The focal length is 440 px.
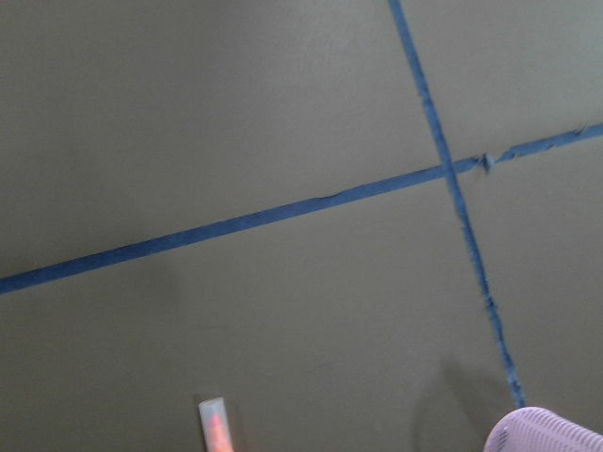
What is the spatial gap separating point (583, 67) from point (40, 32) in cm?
43.3

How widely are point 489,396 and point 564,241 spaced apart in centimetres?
14.1

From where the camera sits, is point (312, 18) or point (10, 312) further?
point (312, 18)

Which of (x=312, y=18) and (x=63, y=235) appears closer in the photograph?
(x=63, y=235)

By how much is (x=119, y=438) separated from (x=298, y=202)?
199 mm

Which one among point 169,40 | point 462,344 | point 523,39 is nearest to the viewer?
point 169,40

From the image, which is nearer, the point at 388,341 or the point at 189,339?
the point at 189,339

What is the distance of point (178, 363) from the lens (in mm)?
298

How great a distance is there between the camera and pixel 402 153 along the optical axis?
1.119ft

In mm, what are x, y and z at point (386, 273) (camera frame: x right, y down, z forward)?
(64, 34, 330)

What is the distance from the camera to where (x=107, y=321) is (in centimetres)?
29.2

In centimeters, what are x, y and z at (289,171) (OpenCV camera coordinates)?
(-0.9, -4.2, 32.3)

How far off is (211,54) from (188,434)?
268mm

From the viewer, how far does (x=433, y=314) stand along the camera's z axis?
334 millimetres

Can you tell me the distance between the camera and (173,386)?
0.971 feet

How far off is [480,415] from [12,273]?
34.7cm

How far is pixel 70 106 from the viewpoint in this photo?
0.982 feet

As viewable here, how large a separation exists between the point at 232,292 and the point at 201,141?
0.360 feet

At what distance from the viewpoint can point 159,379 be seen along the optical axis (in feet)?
0.97

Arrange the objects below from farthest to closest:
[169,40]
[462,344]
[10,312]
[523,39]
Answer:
[523,39]
[462,344]
[169,40]
[10,312]

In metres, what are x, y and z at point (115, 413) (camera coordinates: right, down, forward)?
(-0.123, 0.122, 0.288)

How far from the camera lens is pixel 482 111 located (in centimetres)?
35.7

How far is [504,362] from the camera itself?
0.34 meters
